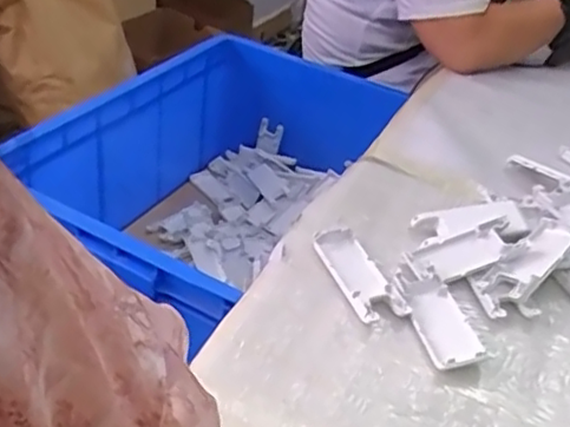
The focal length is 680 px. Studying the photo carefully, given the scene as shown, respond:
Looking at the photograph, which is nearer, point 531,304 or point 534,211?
point 531,304

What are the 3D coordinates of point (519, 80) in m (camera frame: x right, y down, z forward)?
(0.317, -0.180, 0.936)

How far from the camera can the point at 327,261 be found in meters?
0.59

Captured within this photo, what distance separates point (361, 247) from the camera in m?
0.60

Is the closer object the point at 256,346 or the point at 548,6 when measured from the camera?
the point at 256,346

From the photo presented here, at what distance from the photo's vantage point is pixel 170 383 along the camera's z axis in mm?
301

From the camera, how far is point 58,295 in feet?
0.74

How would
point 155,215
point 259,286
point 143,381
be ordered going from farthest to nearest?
point 155,215
point 259,286
point 143,381

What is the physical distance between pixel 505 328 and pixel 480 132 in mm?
328

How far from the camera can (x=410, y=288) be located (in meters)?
0.56

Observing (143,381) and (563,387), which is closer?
(143,381)

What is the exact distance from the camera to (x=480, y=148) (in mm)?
807

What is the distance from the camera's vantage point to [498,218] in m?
0.60

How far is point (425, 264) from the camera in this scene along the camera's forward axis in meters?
0.58

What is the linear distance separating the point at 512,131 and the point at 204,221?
45.1 centimetres

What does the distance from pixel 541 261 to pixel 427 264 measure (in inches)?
3.71

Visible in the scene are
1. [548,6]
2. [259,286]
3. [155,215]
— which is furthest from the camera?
[548,6]

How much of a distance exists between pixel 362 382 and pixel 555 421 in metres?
0.14

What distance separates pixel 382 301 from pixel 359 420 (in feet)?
0.38

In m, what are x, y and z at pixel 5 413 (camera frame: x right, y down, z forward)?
(-0.086, 0.061, 0.204)

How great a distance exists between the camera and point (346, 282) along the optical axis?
0.57 metres

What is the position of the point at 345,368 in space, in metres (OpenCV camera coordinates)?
(0.043, 0.112, 0.494)

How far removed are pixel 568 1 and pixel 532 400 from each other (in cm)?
65.1
